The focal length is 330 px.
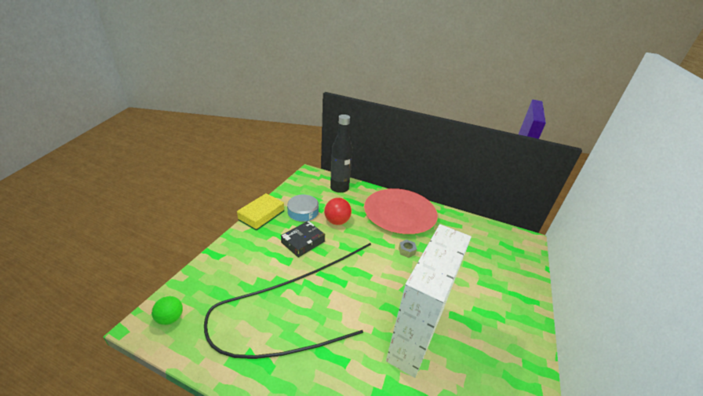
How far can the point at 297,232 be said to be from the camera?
814 millimetres

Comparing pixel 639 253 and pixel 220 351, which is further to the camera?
pixel 220 351

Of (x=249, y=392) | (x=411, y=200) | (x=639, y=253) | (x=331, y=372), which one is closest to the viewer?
(x=639, y=253)

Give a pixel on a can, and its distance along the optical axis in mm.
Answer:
(303, 207), 882 mm

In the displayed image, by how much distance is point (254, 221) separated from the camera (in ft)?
2.72

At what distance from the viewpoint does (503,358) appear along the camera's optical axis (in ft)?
2.02

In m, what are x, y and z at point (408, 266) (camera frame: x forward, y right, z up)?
(0.786, 0.134, -0.162)

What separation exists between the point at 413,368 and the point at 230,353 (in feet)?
1.04

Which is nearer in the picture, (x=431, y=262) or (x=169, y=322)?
(x=431, y=262)

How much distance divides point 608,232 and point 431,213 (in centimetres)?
42.2

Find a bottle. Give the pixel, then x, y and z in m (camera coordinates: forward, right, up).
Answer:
(341, 157), at (0.943, -0.028, 0.115)

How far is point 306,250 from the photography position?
790mm

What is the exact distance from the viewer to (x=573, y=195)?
0.81m

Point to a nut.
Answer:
[407, 251]

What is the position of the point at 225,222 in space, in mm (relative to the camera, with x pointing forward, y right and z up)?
(2136, -809, -159)

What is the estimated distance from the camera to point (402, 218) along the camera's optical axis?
36.50 inches

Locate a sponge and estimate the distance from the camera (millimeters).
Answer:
[260, 211], 859 millimeters

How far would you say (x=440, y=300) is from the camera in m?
0.46

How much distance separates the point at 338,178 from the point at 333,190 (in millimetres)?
48

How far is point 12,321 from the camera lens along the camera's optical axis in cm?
148.8

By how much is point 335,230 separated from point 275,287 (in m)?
0.23
